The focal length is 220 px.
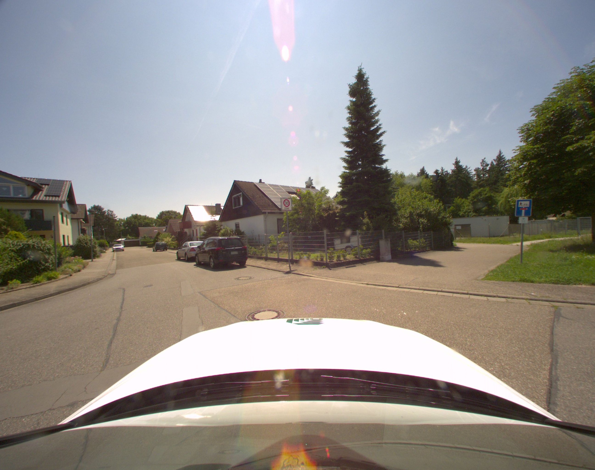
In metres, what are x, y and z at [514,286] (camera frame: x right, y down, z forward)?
(5.19, 1.28, 5.43)

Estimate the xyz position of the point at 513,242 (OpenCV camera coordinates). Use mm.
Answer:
(22583, 927, 23757)

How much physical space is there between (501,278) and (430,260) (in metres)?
5.25

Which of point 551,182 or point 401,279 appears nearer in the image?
point 401,279

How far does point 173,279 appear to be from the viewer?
8929 millimetres

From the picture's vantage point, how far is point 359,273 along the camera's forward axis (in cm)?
809

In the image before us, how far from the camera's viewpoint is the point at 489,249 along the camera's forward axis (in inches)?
690

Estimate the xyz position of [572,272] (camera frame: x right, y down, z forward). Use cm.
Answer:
(760, 107, 624)

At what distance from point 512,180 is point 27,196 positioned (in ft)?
146

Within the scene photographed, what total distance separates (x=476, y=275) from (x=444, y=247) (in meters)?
13.6

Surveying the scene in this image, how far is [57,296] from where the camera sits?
7.10 metres

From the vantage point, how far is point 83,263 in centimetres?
1586

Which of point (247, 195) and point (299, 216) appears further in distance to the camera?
point (247, 195)

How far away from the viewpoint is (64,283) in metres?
8.99

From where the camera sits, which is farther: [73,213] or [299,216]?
[73,213]

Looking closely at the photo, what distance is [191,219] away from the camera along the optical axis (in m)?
38.0

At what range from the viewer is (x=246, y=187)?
2269cm

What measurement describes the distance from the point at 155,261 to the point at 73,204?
25.9 m

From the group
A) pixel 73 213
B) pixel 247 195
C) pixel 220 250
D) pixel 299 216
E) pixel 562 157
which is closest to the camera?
pixel 220 250

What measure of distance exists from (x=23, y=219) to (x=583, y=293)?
111 ft

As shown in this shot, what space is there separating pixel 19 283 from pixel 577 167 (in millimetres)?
25169

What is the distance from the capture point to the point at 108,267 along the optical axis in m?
15.8

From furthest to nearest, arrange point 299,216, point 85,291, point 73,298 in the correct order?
point 299,216, point 85,291, point 73,298
